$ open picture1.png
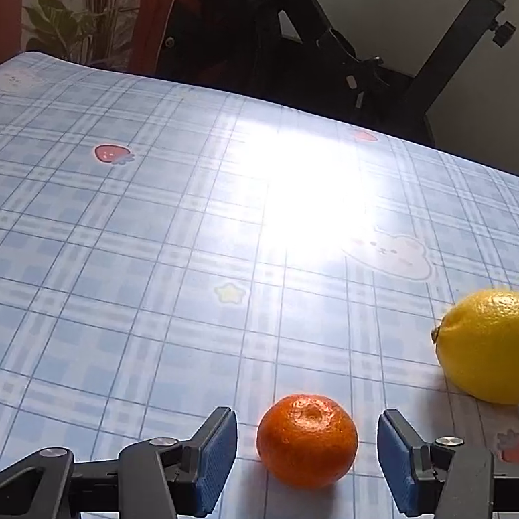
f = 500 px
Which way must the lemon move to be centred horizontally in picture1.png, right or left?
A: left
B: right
A
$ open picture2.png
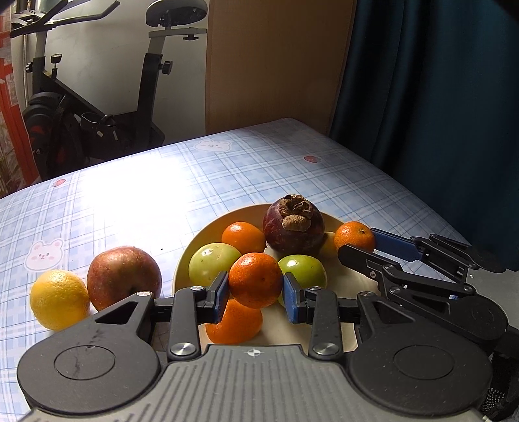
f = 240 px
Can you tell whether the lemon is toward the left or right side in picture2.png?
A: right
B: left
B
